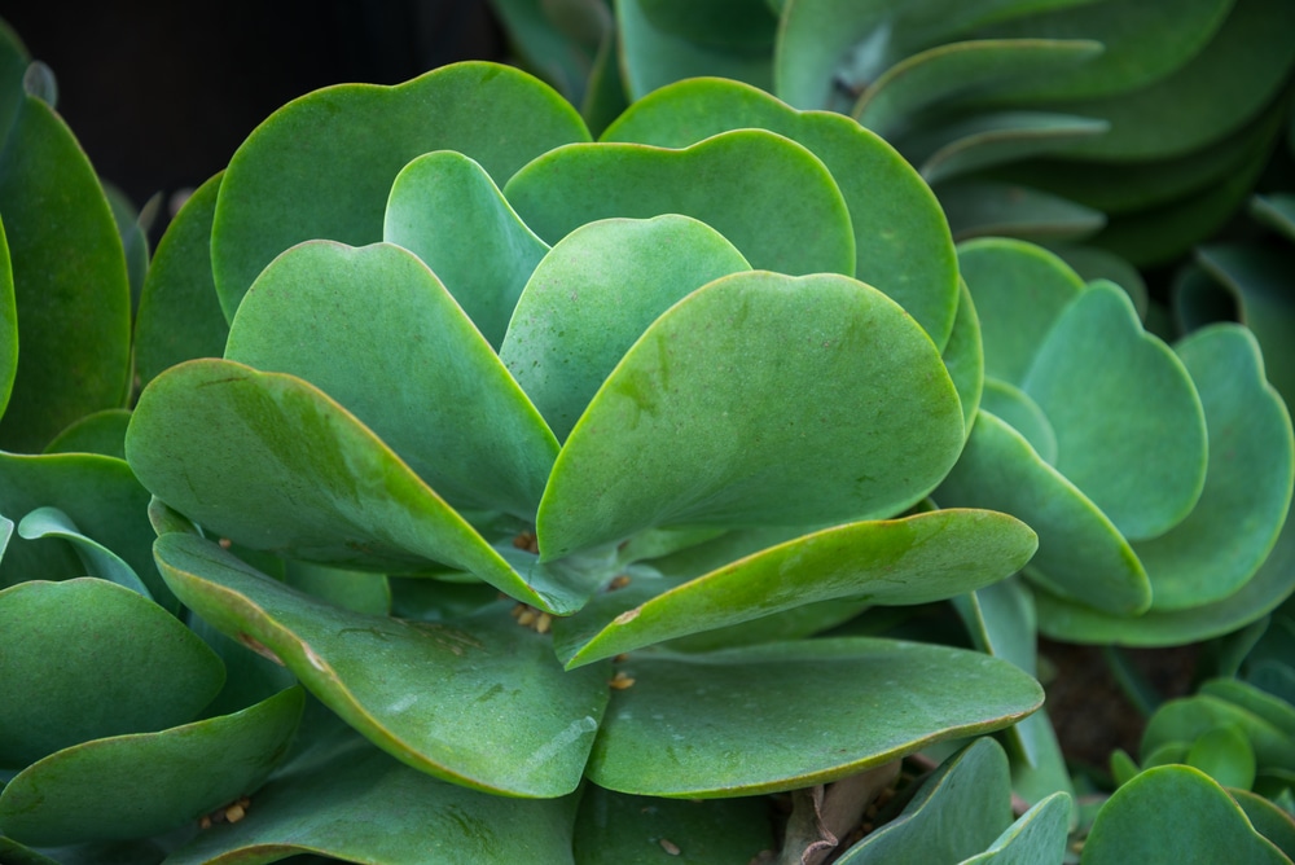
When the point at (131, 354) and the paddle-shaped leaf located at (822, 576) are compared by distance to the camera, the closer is the paddle-shaped leaf located at (822, 576).
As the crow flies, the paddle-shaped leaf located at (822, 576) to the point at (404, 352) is 5.3 in.
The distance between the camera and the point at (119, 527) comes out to 24.0 in.
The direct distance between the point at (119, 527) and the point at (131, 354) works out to 3.5 in.
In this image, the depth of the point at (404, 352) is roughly 21.1 in.
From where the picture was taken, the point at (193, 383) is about 20.4 in away.
